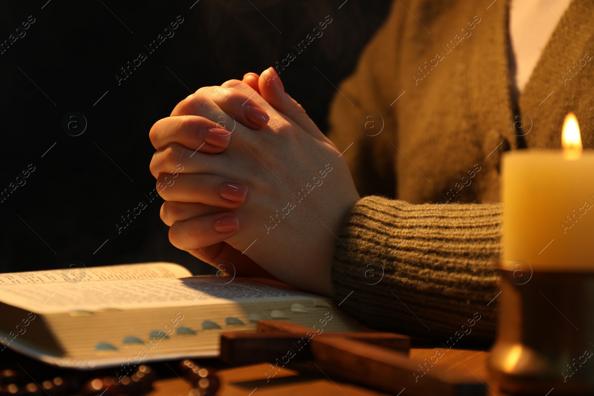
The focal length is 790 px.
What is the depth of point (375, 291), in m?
0.49
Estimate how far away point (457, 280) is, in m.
0.46
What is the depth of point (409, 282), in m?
0.48
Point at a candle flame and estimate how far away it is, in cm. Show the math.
Position in the image: (571, 137)
Edge pixels: (570, 112), (572, 159)
Apparent size = sqrt((572 - 570)**2 + (159 - 112)**2) = 47 px
Physical size ~ 2.1 cm
Depth = focal length * physical size / apparent size = 790 * 2.1 / 47 = 35.3 cm
